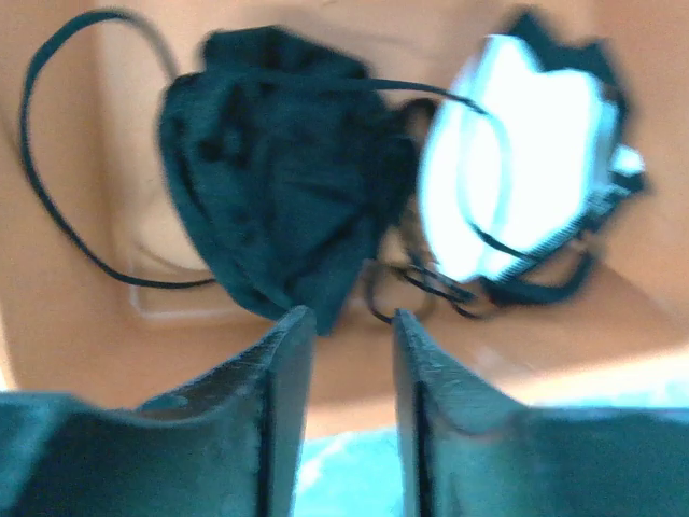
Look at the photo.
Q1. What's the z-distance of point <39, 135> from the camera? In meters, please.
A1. about 0.202 meters

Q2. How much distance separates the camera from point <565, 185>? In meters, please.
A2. about 0.271 meters

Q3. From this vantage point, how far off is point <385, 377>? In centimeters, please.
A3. about 22.5 centimeters

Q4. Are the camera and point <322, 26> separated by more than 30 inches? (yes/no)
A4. no

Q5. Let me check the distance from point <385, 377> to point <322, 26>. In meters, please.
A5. about 0.210 meters

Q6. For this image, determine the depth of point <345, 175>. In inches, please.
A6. about 9.9 inches

